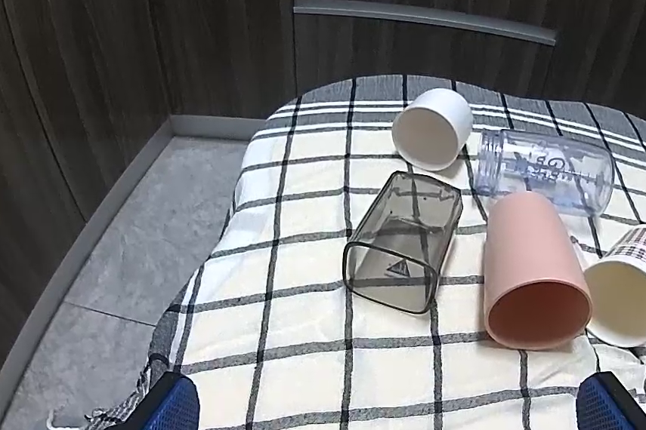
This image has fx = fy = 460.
Q: Tearing strips off a print of this image starting at its top, which of the white cup located at (432, 129) or the pink cup located at (537, 299) is torn away first?
A. the white cup
B. the pink cup
A: A.
Q: Loading items starting from the right side of the image, is the white cup located at (432, 129) loaded before or after the pink cup located at (537, 299)?
A. after
B. before
A: A.
Q: Would you need to add to the white cup located at (432, 129)'s x-coordinate to reach the centre's x?
A. no
B. yes
A: A.
Q: To slide the pink cup located at (537, 299) toward the centre of the photo, which side of it should I push, right or left?
A. right
B. left
A: A.
Q: Suppose the gripper picks items starting from the bottom of the frame and working up. Which of the white cup located at (432, 129) or the pink cup located at (537, 299) does it pick first?
A. the pink cup
B. the white cup
A: A.
